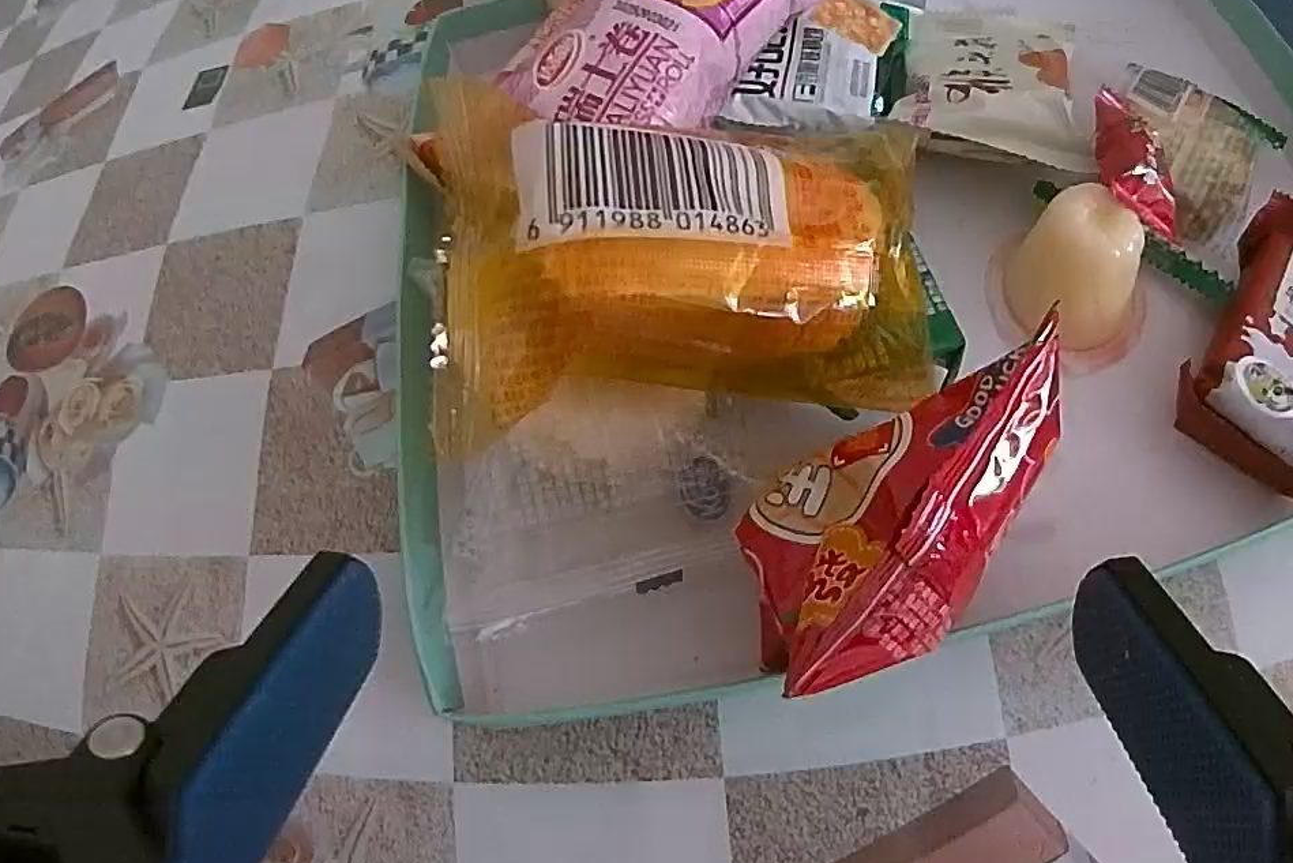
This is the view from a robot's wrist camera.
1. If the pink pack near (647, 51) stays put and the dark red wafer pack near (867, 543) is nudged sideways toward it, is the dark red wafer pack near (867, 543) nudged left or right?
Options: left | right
left
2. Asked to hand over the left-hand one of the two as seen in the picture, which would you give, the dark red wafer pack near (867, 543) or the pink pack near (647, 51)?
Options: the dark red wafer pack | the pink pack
the pink pack
